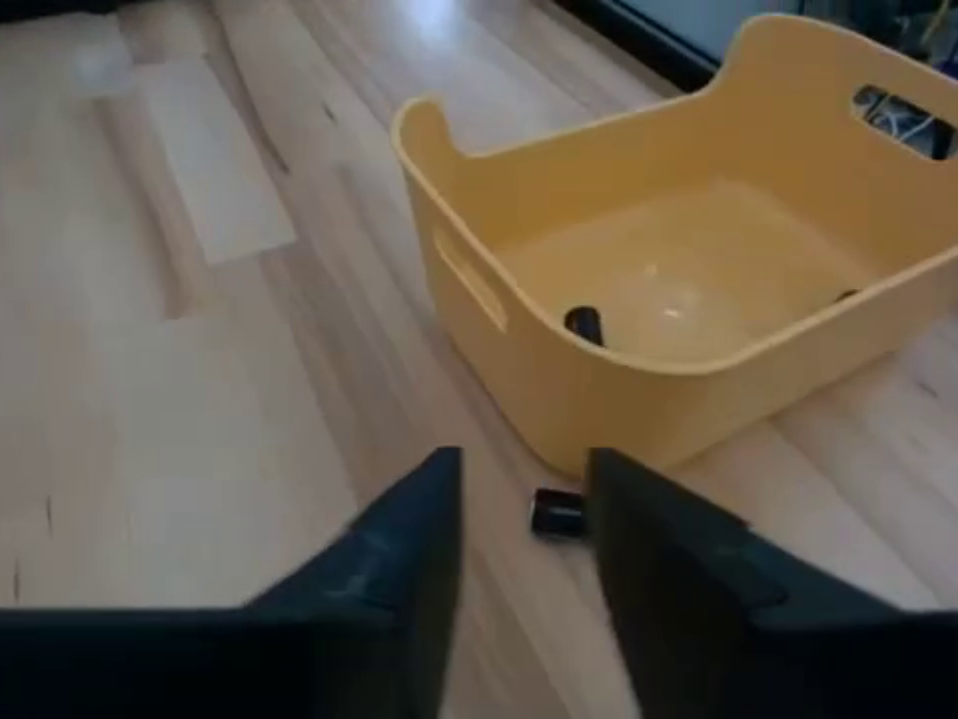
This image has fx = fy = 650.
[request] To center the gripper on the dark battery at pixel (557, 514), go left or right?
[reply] Right
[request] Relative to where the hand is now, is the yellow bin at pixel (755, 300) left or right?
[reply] Right
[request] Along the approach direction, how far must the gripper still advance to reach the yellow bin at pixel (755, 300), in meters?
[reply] 0.166 meters
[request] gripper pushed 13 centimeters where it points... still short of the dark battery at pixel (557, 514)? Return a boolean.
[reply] False
